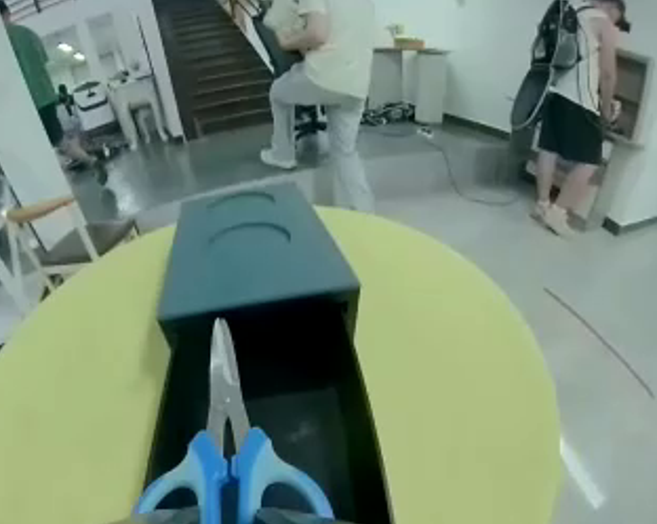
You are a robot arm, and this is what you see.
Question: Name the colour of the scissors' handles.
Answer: The scissors' handles are blue.

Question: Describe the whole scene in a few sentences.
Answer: A dark box with an open drawer sits on a round yellow-green table, and a pair of scissors is in front of the camera, over the drawer. Behind the table is a bright indoor room with a shiny floor, a few people standing around and a staircase. A wooden-framed chair is off to the left.

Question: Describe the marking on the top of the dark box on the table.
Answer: The top of the box has two curved, arc-shaped lines on it.

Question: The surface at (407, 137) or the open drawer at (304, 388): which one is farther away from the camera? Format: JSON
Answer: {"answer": "surface at (407, 137)"}

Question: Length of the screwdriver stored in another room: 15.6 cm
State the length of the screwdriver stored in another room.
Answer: The screwdriver stored in another room is 15.6 cm long.

